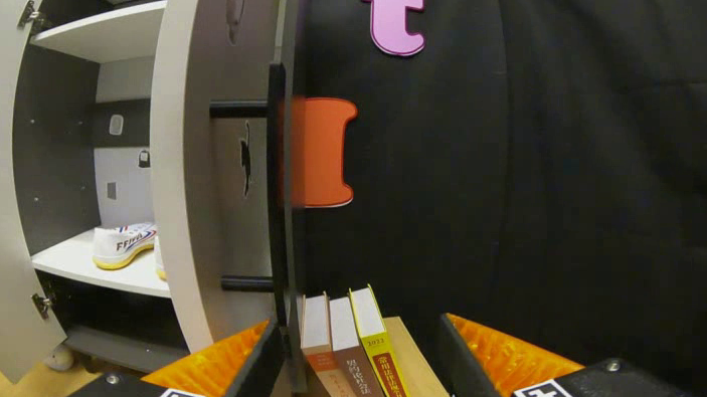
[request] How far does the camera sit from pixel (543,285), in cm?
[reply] 77.3
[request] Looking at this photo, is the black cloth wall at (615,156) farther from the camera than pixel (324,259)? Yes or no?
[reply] No
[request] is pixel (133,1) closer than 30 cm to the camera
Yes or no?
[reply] No
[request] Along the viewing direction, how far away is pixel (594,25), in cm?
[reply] 54.5
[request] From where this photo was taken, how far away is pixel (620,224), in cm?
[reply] 57.3
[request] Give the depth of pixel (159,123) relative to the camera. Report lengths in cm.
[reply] 10.6
